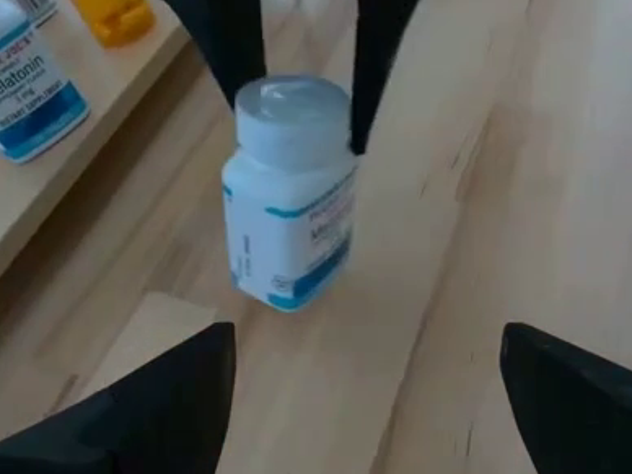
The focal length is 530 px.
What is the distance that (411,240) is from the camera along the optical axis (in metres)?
0.26

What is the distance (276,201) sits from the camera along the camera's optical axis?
184mm

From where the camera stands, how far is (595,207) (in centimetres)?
24.7

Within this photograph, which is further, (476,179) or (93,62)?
(93,62)

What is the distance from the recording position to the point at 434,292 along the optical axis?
0.779ft

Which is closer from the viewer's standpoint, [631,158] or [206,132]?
[631,158]

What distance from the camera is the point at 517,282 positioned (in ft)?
0.76

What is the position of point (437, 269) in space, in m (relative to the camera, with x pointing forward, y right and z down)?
(0.244, 0.057, 0.015)

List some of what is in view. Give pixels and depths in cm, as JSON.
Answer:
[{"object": "white medicine bottle", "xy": [290, 191], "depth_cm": 18.1}]

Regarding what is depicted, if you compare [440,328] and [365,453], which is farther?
[440,328]

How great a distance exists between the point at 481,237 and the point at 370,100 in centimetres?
10.3

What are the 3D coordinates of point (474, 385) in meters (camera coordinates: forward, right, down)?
(0.209, 0.064, 0.060)

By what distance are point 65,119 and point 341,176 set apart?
167 millimetres

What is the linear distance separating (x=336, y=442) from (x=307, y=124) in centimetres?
12.4

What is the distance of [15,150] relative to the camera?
26.7 cm

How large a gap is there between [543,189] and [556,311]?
68mm

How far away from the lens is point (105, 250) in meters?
0.29

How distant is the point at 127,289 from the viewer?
272 millimetres
